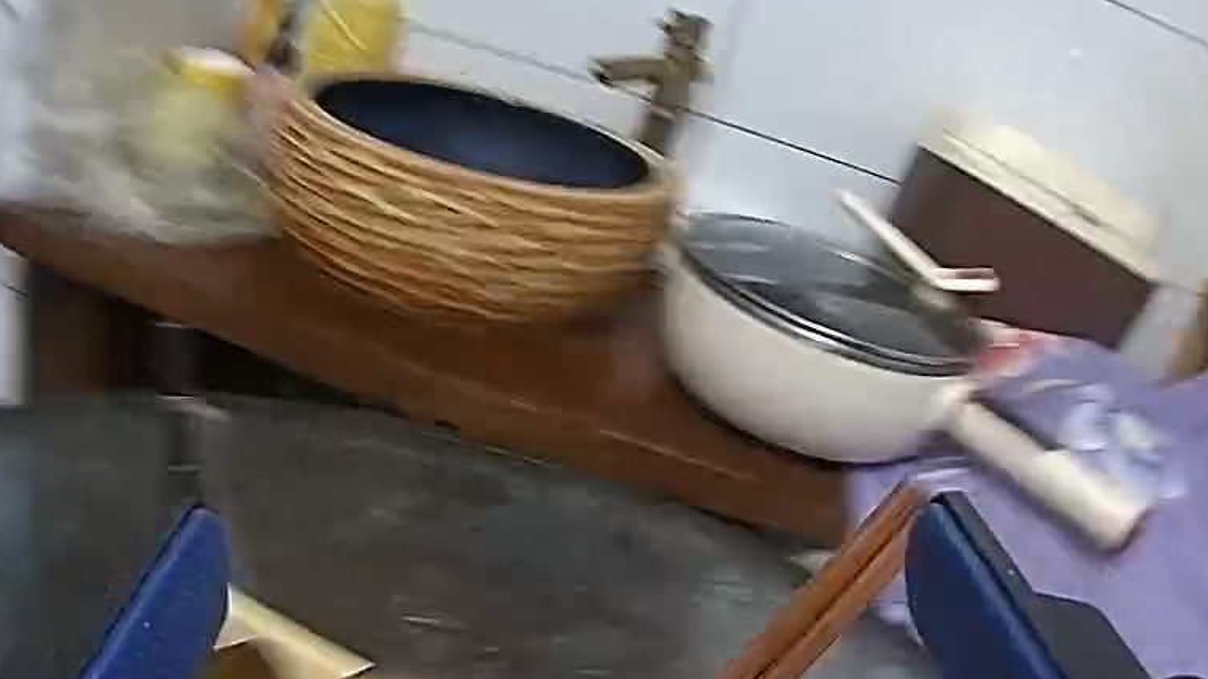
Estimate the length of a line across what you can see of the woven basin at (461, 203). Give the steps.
True span ≈ 32.9 cm
Opposite edges: (274, 148), (645, 264)
Apparent span = √((645 - 274)² + (264 - 148)²) = 389 px
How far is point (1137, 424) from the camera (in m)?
0.693
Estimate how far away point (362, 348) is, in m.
0.736
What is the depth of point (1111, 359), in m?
0.828
